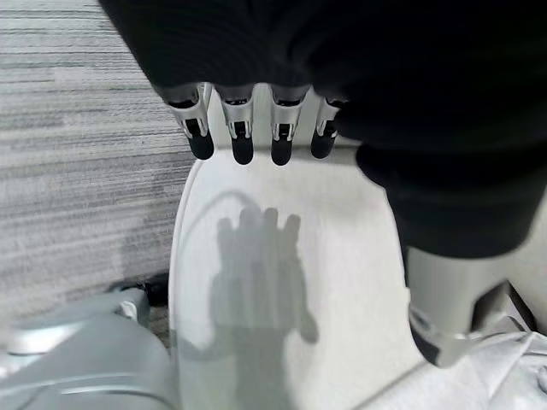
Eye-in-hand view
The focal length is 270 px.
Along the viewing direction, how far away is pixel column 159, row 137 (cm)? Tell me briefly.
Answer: About 61.1 centimetres from the camera.
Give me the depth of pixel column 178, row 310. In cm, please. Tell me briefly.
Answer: The depth is 23.2 centimetres.
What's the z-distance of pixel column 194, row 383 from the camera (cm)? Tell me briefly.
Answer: 22.5 centimetres, roughly.
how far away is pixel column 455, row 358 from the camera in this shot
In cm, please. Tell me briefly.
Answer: It's roughly 8.5 centimetres from the lens.
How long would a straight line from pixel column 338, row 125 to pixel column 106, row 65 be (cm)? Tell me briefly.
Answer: The distance is about 74.4 centimetres.
